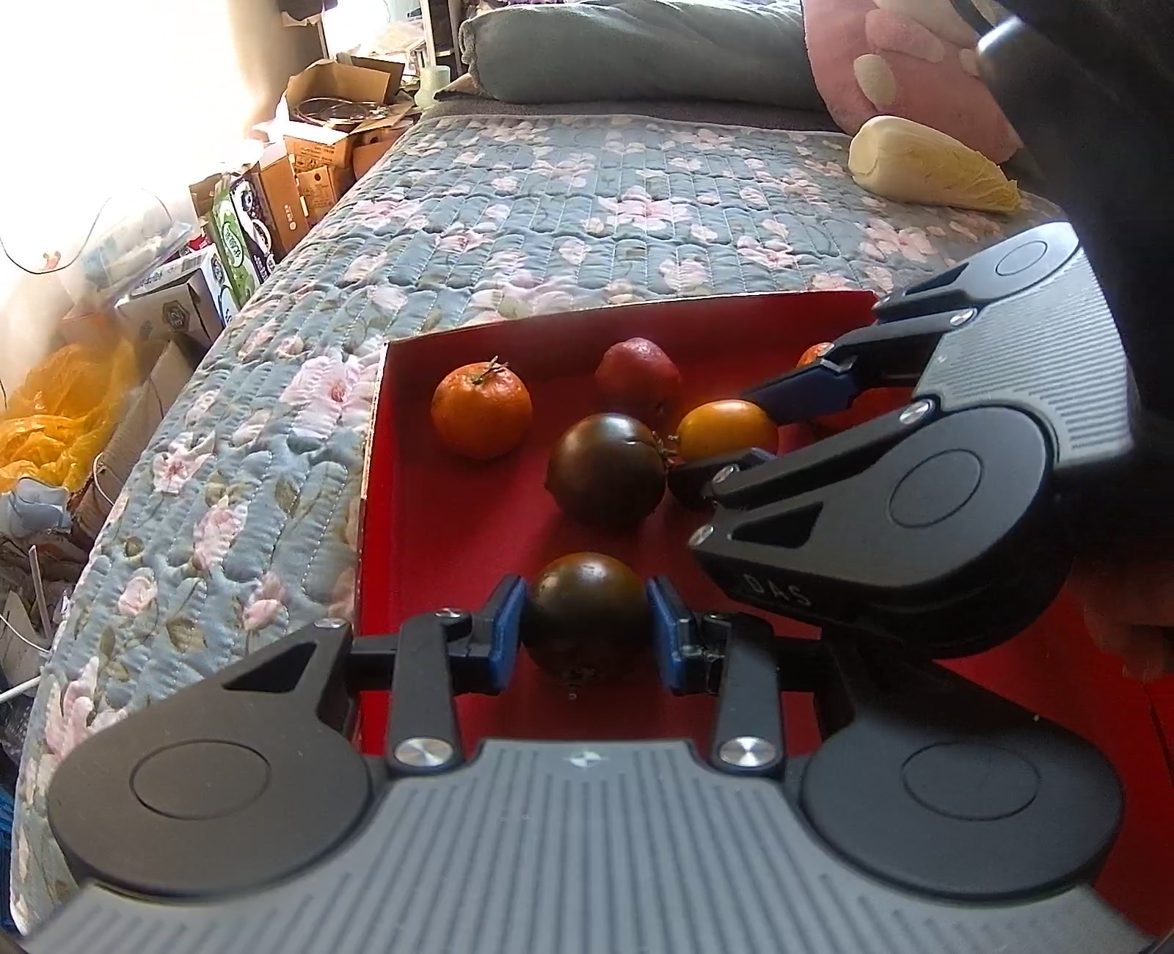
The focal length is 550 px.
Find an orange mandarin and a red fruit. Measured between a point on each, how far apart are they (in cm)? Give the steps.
Orange mandarin: at (479, 407), depth: about 19.7 cm
Red fruit: at (635, 369), depth: about 20.9 cm
Offset in the image plane: about 6.0 cm
Depth offset = 20.9 - 19.7 = 1.2 cm
Distance = sqrt(offset in the image plane^2 + depth offset^2) = sqrt(6.0^2 + 1.2^2) = 6.1 cm
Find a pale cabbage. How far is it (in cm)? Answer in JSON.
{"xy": [931, 166], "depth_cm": 37.3}
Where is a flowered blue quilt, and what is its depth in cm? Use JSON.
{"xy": [588, 200], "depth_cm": 37.6}
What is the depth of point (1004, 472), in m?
0.061
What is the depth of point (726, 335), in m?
0.246
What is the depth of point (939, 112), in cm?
43.9
